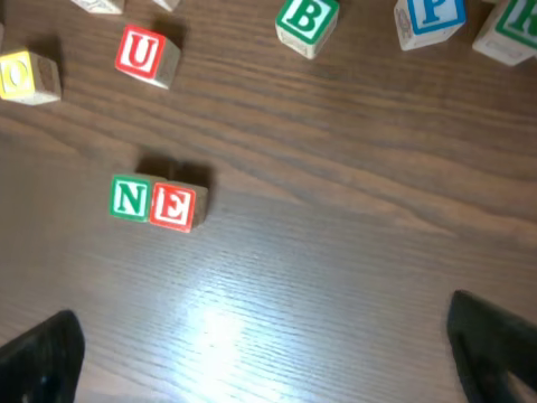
Determine the physical width of the cube @ (149, 55). Tell me briefly. Maybe 3.9 centimetres.
